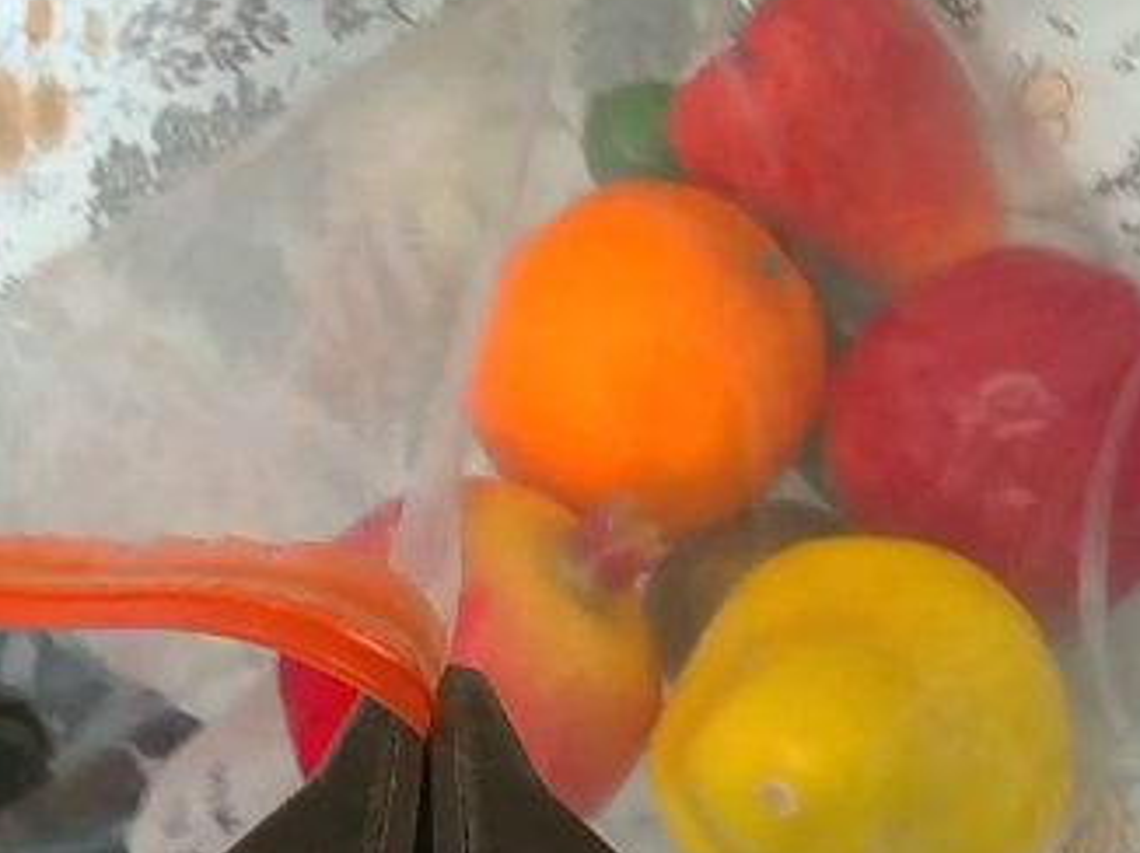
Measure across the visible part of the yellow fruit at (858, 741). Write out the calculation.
True span ≈ 7.1 cm
Edges: (652, 741), (1068, 741)
Span in the image = 1068 - 652 = 416 px
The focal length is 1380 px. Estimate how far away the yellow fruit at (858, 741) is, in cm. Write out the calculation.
Distance = focal length * true span / span in the image = 1380 * 7.1 / 416 = 23.6 cm
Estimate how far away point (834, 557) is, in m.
0.245
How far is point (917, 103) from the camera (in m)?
0.298
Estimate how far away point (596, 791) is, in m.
0.237
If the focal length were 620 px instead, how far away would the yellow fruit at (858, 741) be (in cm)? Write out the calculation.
Distance = focal length * true span / span in the image = 620 * 7.1 / 416 = 10.6 cm
